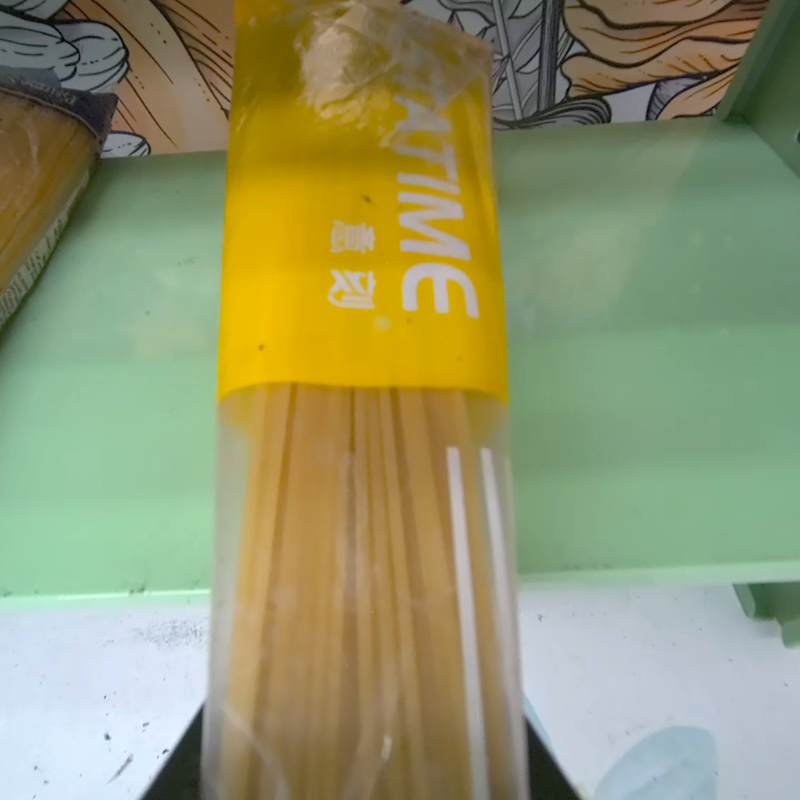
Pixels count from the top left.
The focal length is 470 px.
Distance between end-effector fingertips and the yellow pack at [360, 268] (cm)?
7.8
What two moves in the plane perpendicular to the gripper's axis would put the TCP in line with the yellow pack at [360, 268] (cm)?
0.2 to the right, 6.6 up
